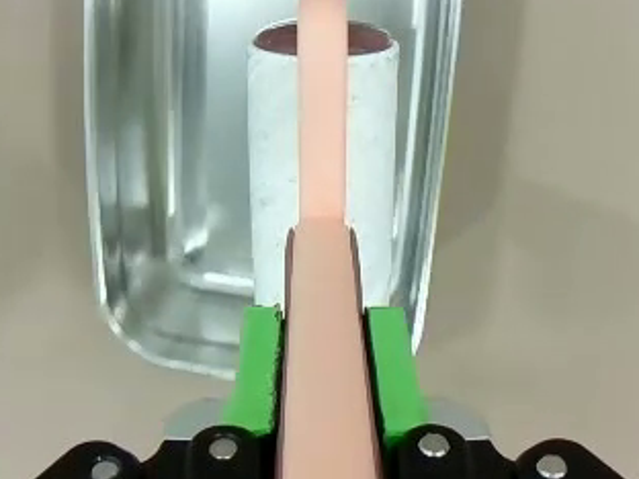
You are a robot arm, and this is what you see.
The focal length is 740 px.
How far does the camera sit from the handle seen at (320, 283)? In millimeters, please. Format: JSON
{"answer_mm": 146}
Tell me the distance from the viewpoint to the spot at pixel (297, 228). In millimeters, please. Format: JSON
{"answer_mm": 162}
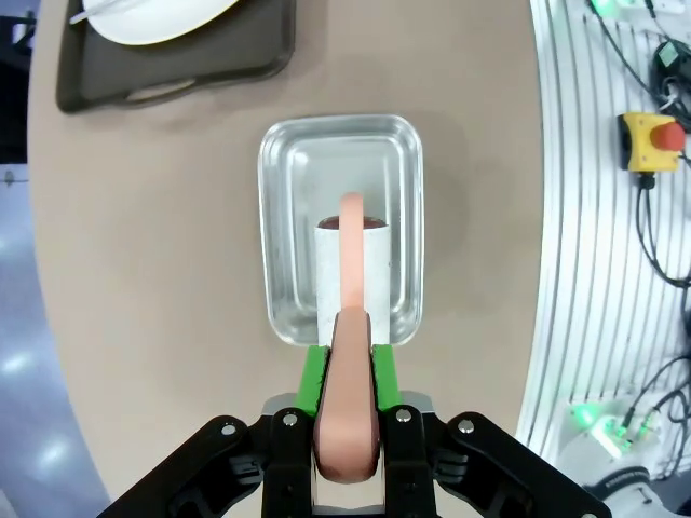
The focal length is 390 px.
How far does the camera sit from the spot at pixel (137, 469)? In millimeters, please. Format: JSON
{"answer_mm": 455}
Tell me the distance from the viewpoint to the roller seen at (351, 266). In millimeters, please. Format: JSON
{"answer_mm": 182}
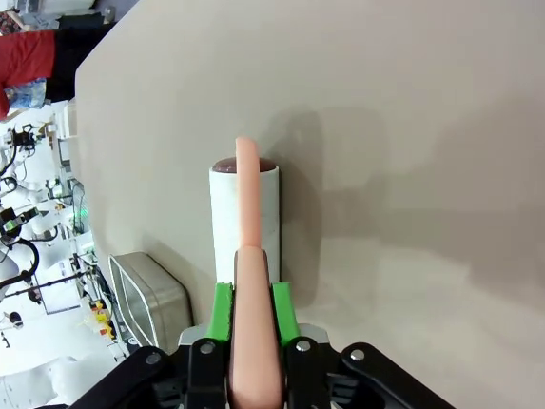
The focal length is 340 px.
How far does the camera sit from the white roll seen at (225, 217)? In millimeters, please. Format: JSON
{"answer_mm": 201}
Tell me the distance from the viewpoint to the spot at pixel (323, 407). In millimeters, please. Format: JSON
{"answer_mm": 78}
